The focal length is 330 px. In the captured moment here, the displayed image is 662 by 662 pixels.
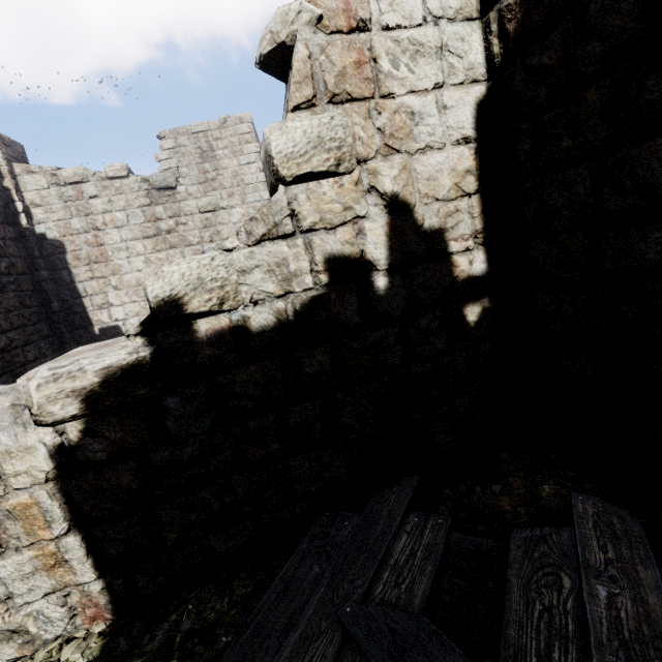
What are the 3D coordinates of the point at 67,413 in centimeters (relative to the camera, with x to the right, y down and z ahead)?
(-199, 62, 250)

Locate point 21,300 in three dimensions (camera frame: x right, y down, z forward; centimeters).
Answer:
(-857, -84, 916)

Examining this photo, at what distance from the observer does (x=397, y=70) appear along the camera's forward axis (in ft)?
9.11

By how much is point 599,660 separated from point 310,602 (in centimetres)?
162

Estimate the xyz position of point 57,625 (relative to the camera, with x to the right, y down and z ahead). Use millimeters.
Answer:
(-2302, 2476, 2785)

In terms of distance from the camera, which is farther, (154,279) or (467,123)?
(467,123)

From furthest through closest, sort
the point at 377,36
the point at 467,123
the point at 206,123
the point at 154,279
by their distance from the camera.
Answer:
the point at 206,123, the point at 467,123, the point at 377,36, the point at 154,279

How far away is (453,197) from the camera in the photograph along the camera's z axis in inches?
121

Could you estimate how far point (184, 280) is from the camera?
257cm

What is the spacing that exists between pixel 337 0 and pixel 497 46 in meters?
1.38

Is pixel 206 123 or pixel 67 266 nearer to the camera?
pixel 67 266

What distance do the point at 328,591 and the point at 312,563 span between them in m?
0.30

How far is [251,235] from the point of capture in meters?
2.68

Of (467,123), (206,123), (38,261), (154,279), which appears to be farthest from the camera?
(206,123)

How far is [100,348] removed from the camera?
110 inches

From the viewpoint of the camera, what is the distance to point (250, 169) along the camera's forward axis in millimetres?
15289

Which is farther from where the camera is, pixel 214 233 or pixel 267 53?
pixel 214 233

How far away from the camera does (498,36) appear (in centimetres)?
276

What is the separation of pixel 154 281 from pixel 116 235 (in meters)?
10.0

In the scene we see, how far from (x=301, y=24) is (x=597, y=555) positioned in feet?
13.8

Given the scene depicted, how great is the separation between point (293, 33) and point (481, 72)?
1.68 meters

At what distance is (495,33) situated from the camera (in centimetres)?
277

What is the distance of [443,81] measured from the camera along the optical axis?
288 cm
